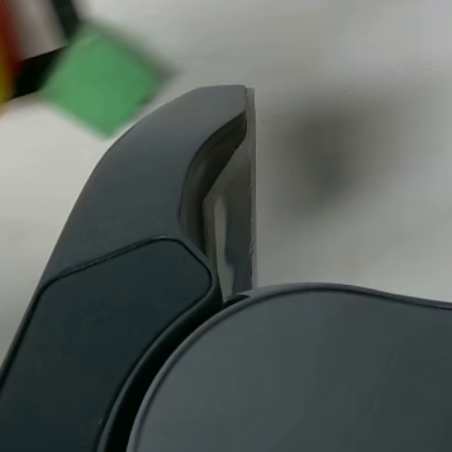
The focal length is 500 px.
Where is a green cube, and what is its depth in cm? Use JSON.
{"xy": [98, 82], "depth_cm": 24.2}
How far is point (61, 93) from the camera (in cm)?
23.7
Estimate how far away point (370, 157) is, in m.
0.350
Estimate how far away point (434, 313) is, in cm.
6.0
